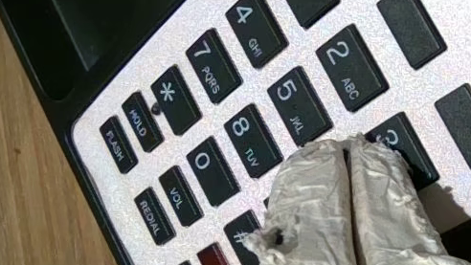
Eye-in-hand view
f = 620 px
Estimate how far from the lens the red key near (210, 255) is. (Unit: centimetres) The camera is 15.5 centimetres from the red key near (210, 255).
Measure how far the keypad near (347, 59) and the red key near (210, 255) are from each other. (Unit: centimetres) ~6.1 centimetres
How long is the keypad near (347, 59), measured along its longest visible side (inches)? Approximately 0.6 inches.
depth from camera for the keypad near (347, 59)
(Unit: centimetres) Somewhere near 12.2 centimetres.
